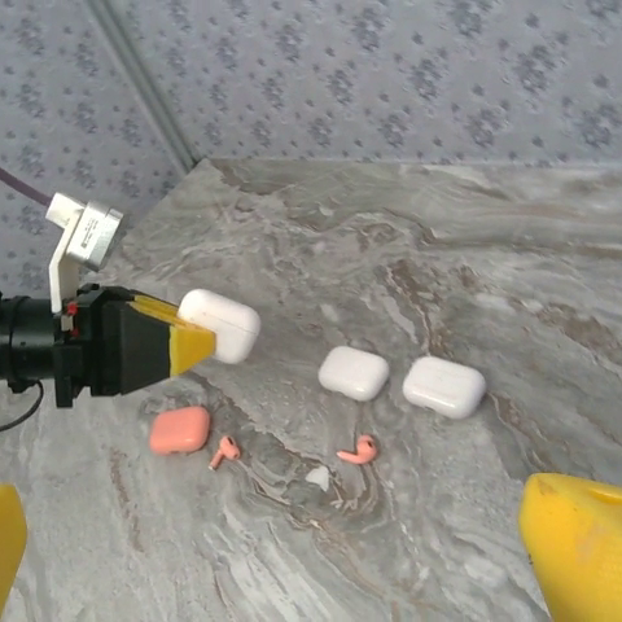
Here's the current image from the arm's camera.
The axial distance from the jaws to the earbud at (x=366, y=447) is 9.4 in.
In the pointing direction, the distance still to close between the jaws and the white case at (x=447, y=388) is 10.1 in.
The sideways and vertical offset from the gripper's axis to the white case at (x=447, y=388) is 5.5 in to the right and 6.0 in down.
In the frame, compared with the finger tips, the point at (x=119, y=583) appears lower.
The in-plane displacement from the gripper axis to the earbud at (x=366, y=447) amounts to 3.0 in to the right and 7.7 in down.
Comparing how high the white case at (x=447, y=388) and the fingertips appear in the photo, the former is higher.
